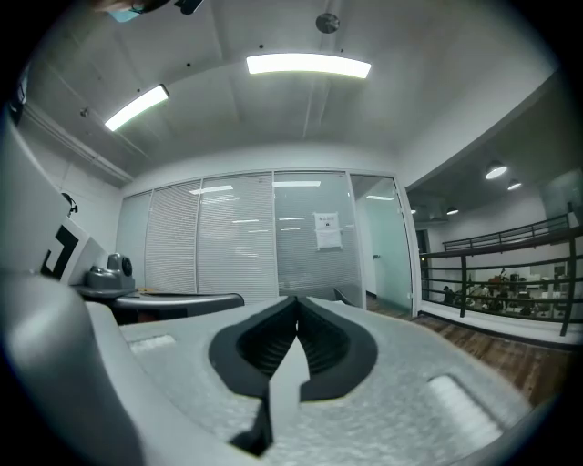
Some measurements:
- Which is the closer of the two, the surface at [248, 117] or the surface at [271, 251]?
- The surface at [271, 251] is the nearer one.
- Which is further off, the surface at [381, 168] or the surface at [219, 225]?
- My answer is the surface at [381, 168].
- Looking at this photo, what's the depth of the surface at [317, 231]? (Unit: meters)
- Somewhere near 1.82 m.
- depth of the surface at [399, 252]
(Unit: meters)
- Roughly 2.10 m.
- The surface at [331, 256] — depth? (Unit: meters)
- It's about 1.77 m away.
